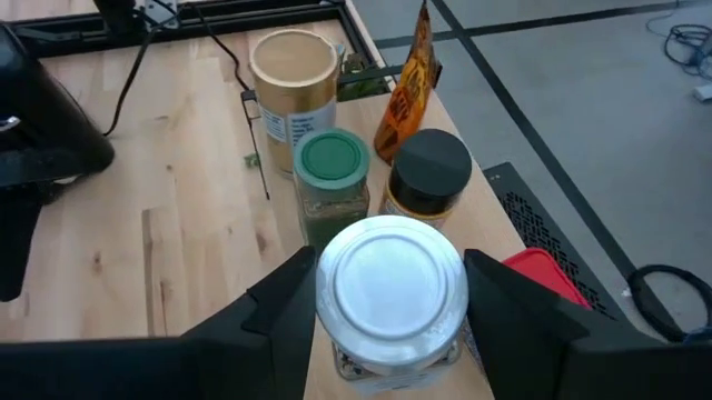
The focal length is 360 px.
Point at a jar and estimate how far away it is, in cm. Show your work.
Pixel: (329, 151)
Edges: (297, 191), (367, 191)
Apparent size = 367 - 297 = 70 px
Physical size ~ 4.1 cm
Distance from the camera = focal length * physical size / apparent size = 360 * 4.1 / 70 = 21.1 cm
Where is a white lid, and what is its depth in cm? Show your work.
Pixel: (392, 279)
Edges: (392, 216), (392, 366)
Apparent size = 366 - 216 = 150 px
Physical size ~ 4.2 cm
Distance from the camera = focal length * physical size / apparent size = 360 * 4.2 / 150 = 10.1 cm
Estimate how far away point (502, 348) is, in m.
0.079
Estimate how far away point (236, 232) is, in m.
0.447
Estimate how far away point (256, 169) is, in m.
0.496
